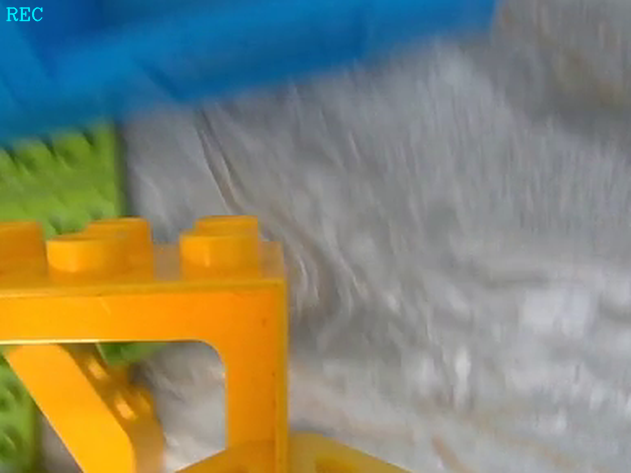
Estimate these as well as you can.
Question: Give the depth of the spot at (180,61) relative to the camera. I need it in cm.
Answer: about 19.5 cm

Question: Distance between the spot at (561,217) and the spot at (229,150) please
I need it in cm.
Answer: about 12.3 cm

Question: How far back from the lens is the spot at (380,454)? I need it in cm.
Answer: about 22.2 cm

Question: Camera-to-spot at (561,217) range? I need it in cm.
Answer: about 22.8 cm

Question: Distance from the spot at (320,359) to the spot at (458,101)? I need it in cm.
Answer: about 10.7 cm

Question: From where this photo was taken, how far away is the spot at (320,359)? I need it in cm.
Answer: about 22.8 cm

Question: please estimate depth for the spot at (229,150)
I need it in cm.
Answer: about 24.3 cm

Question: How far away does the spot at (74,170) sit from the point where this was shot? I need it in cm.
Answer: about 23.5 cm

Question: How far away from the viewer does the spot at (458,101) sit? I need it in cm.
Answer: about 23.8 cm

